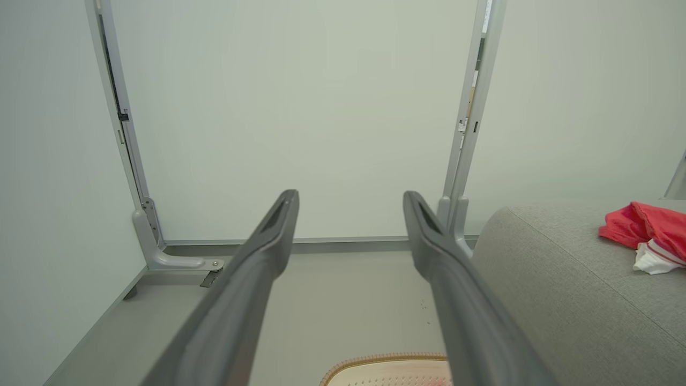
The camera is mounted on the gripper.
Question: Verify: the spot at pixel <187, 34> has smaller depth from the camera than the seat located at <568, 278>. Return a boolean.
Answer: false

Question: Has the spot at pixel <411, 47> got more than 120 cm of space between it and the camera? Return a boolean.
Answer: false

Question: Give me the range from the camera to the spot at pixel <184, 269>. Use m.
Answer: 0.754 m

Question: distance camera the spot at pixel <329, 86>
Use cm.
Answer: 73.3 cm

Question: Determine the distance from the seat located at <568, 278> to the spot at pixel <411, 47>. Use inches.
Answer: 25.2 in

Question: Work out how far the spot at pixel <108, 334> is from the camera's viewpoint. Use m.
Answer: 0.620 m

